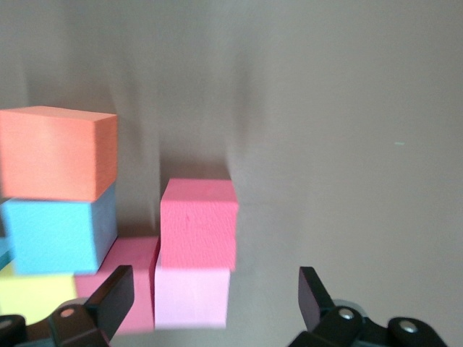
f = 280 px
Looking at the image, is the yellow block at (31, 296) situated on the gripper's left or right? Left.
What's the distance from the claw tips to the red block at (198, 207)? 5.9 cm.
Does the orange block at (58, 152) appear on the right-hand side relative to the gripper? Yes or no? No.
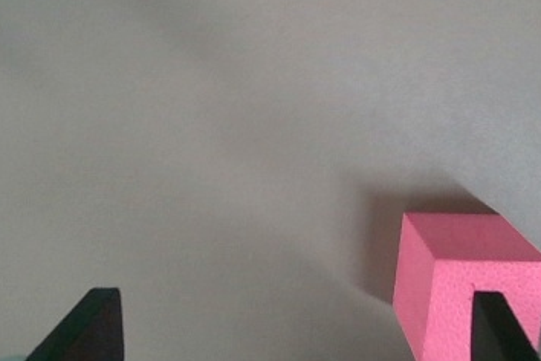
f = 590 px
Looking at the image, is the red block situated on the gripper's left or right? Right.
